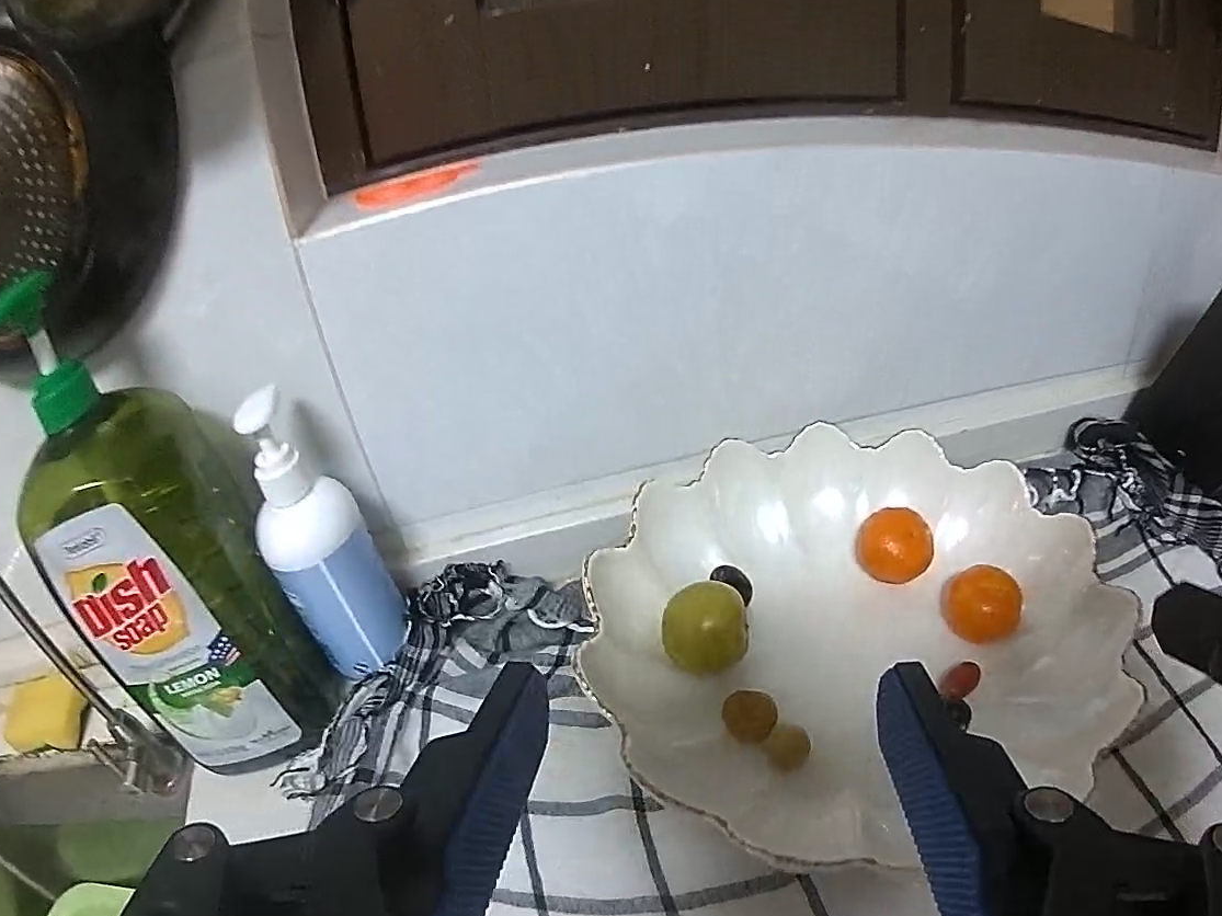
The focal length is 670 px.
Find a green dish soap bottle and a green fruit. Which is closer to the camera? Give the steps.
Green dish soap bottle: at (138, 526), depth: about 21.2 cm
Green fruit: at (705, 636), depth: about 34.0 cm
Depths: 21.2 < 34.0
Closer: green dish soap bottle
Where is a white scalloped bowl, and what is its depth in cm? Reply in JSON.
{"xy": [784, 516], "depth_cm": 42.1}
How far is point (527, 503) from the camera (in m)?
0.411
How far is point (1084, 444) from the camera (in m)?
0.491
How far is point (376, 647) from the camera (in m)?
0.343
